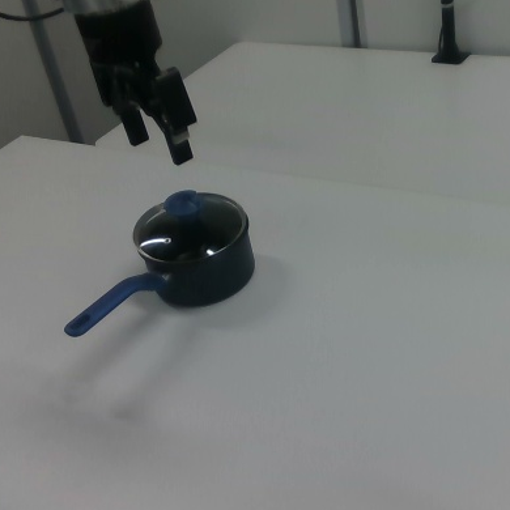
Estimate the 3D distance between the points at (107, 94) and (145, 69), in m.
0.107
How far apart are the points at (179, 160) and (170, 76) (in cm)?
9.5
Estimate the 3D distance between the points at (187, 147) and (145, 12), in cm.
14.0
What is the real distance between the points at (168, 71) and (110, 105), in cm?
13.9
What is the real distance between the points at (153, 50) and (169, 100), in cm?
5.6
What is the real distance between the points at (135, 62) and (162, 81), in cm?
3.8
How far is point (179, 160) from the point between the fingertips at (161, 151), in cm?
5.0
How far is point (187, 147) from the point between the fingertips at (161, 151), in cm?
5.8
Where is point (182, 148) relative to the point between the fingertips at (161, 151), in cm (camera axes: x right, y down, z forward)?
3.2, 0.2, -4.9
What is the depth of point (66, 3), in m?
0.756
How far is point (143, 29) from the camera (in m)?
0.778
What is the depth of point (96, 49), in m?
0.777
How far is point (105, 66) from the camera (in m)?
0.785
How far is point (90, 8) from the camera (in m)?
0.746
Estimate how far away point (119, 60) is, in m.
0.779
